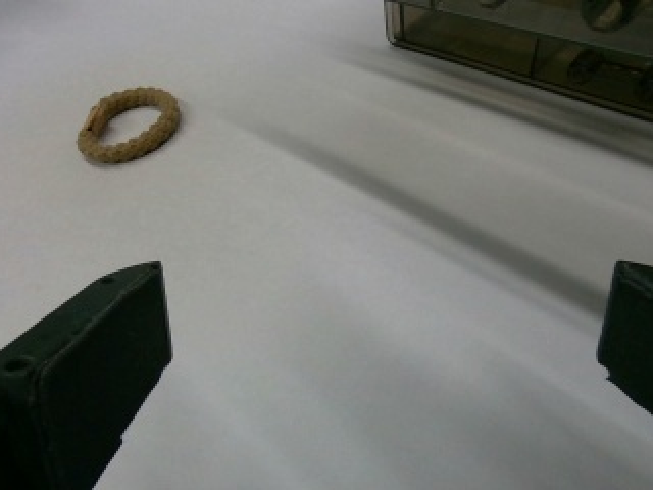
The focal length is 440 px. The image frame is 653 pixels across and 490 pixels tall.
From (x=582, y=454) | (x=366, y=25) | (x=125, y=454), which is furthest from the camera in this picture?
(x=366, y=25)

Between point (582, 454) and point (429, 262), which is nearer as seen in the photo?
point (582, 454)

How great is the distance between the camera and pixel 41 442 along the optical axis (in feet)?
0.186

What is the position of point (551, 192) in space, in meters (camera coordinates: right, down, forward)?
(0.083, -0.019, 0.160)

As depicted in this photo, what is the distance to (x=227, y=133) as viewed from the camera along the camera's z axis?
0.219 m

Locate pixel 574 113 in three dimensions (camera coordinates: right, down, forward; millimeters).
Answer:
(105, -56, 184)

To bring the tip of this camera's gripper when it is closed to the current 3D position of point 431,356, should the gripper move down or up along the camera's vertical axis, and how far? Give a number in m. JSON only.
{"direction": "down", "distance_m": 0.025}

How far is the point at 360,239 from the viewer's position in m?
0.163

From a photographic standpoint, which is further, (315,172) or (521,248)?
(315,172)

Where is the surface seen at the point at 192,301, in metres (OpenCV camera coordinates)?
(-0.048, 0.020, 0.160)

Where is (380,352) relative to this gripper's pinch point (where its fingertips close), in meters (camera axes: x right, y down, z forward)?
(0.004, 0.024, 0.023)

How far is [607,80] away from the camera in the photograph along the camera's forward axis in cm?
17.0

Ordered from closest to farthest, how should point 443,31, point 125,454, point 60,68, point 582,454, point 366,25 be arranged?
point 582,454
point 125,454
point 443,31
point 366,25
point 60,68

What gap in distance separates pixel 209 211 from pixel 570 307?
139 millimetres

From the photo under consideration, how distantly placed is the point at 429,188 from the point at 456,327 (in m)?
0.060

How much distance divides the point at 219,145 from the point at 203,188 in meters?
0.029

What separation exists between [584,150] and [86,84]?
28.0 cm

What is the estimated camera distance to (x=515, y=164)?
6.77 inches

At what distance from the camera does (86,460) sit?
0.211 ft

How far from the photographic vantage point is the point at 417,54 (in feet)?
0.763

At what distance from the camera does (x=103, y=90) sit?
0.885 feet

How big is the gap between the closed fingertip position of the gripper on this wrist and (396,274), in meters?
0.041

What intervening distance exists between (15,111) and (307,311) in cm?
24.5

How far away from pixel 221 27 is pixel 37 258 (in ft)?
0.626

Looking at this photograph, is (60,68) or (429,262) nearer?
(429,262)

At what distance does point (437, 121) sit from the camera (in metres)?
0.197

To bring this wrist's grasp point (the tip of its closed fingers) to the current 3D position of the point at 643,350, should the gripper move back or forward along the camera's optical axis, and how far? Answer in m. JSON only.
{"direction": "back", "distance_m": 0.035}
